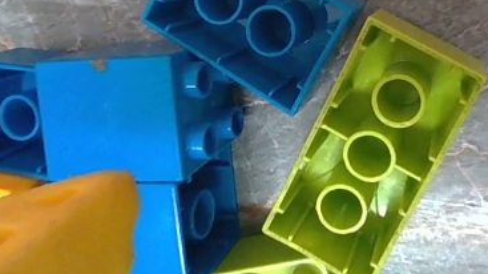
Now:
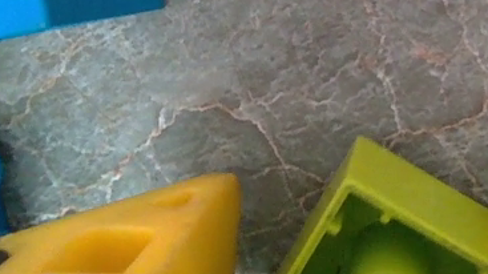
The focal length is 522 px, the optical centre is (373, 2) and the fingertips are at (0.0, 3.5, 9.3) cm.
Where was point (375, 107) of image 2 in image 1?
[486, 57]
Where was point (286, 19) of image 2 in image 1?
out of view
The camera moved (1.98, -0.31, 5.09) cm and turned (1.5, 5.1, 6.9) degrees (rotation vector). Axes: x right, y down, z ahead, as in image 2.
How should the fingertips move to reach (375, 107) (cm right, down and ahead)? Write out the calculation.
Match in image 1: (486, 57)
Lens distortion: small
With the camera's turn undone = (486, 57) rotated by (-1.5, -5.1, -6.9) degrees = (445, 59)
Shift in x = 445 - 375 = 70 px
Pixels from centre = 445 - 373 = 72 px
Depth = (focal length × move right - pixels from centre × move ahead) / shift = (522 × 1.98 - 72 × 5.09) / 70 = (1033.56 - 366.48) / 70 = 667.08 / 70 = 9.5 cm
Right of the camera = (x - centre x) × depth / focal length = (375 - 373) × 9.5 / 522 = 0.0 cm
Down from the camera = (y - centre y) × depth / focal length = (107 - 2) × 9.5 / 522 = 1.9 cm
Offset = (right, down, depth) - fingertips = (0.0, 1.9, 9.5) - (0.0, 3.5, 9.3) = (0.0, -1.6, 0.2) cm
Between the fingers? maybe
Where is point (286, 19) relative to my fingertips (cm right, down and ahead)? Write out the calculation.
Match in image 1: out of view, so can't triangulate
Depth ≈ 9.5 cm
Right of the camera = (x - centre x) × depth / focal length = (286 - 373) × 9.5 / 522 = -1.6 cm
Down from the camera = (y - centre y) × depth / focal length = (19 - 2) × 9.5 / 522 = 0.3 cm
Offset = (right, down, depth) - fingertips = (-1.6, 0.3, 9.5) - (0.0, 3.5, 9.3) = (-1.6, -3.2, 0.2) cm
Between the fingers? no
